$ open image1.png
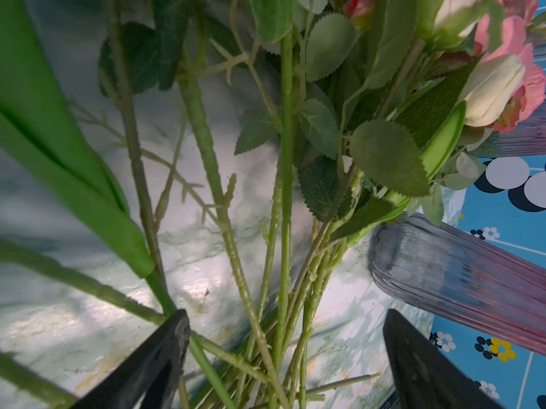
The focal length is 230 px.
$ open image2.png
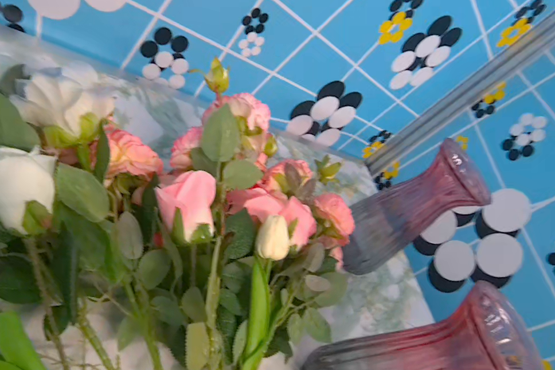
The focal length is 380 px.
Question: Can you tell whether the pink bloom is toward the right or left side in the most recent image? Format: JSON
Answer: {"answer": "left"}

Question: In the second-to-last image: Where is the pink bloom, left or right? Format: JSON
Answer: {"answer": "right"}

